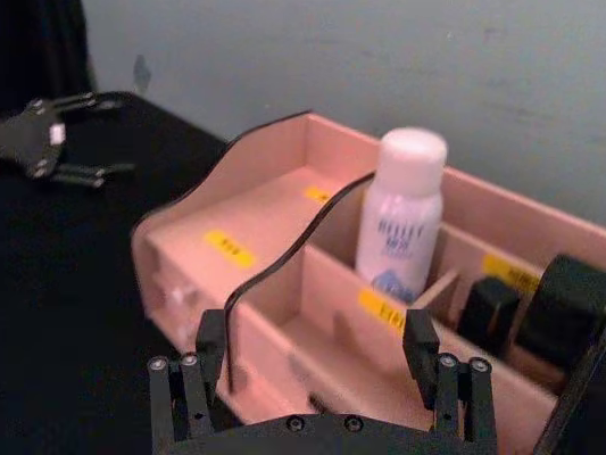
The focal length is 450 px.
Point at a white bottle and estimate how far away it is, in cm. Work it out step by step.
Location: (404, 201)
Opposite edges: (383, 292), (420, 130)
Size in the image = √((420 - 383)² + (292 - 130)²) = 166 px
Actual size ≈ 9.7 cm
Distance = focal length × actual size / size in the image = 450 × 9.7 / 166 = 26.3 cm
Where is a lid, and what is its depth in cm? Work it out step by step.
Location: (412, 162)
Opposite edges: (406, 195), (417, 129)
Size in the image = √((417 - 406)² + (195 - 129)²) = 67 px
Actual size ≈ 3.7 cm
Distance = focal length × actual size / size in the image = 450 × 3.7 / 67 = 24.9 cm
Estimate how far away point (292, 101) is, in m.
0.560
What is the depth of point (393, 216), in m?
0.242
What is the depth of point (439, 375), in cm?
13.2
